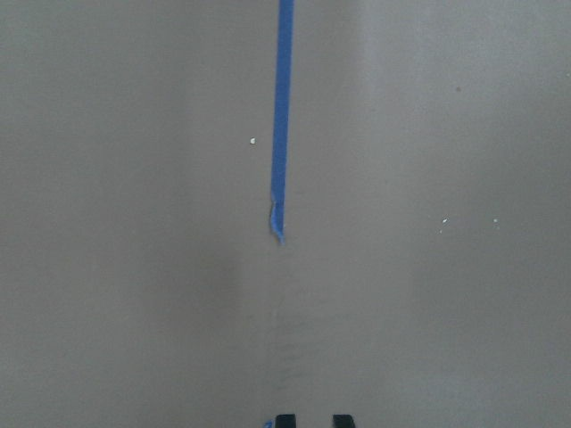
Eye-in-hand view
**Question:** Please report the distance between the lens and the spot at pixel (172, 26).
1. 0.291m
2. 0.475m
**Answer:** 1. 0.291m

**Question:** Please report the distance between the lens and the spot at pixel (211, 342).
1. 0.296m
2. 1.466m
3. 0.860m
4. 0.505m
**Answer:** 1. 0.296m

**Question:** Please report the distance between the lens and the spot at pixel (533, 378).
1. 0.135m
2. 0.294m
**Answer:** 2. 0.294m

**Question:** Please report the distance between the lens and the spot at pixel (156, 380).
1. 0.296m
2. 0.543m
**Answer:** 1. 0.296m

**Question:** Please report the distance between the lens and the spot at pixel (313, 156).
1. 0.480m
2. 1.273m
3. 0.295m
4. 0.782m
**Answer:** 3. 0.295m

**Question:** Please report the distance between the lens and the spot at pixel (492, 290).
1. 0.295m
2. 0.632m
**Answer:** 1. 0.295m

